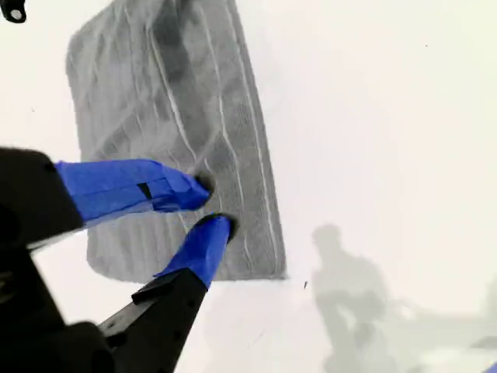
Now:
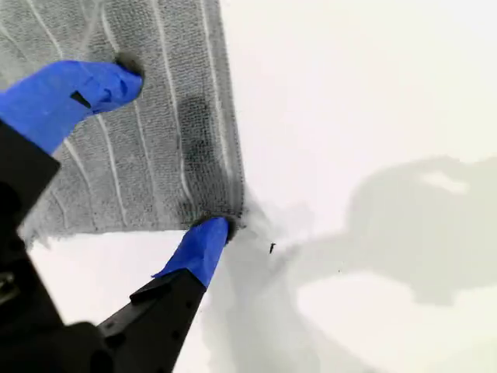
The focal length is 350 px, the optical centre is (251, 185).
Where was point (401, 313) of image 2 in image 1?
[401, 359]
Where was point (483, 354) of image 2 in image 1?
out of view
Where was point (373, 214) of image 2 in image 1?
[373, 276]
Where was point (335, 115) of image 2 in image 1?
[342, 204]
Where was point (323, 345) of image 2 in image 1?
out of view
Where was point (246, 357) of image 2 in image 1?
out of view
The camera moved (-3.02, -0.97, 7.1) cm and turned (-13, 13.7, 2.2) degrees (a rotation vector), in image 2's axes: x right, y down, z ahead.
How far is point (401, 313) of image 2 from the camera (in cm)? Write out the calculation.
Match in image 1: (401, 359)
Lens distortion: small
Without the rotation = (401, 359) rotated by (13, -13.7, -2.2) degrees = (306, 257)
Disparity in x = 306 - 401 = -95 px
Pixels from centre = 306 - 251 = 55 px
Depth = (focal length * move right - pixels from centre * move ahead) / disparity = (350 * (-3.02) - 55 * 7.1) / (-95) = (-1057 - 390.5) / (-95) = -1447.5 / (-95) = 15.2 cm
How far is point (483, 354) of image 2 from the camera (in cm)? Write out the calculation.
Match in image 1: out of view, so can't triangulate
Estimated depth ~ 14.4 cm
